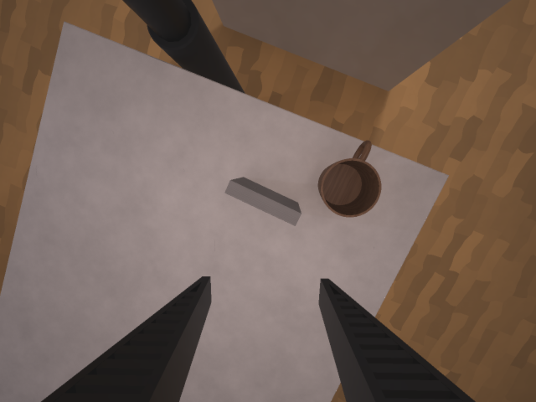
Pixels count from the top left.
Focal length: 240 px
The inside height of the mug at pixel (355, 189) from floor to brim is 3 inches.
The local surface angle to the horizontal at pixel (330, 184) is 0 deg.
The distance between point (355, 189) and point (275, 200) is 7 inches.
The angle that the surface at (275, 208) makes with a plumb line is 89 deg.
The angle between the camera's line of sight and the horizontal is 81 deg.
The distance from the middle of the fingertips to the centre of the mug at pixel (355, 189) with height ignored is 4 inches.
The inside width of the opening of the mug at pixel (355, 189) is 3 inches.
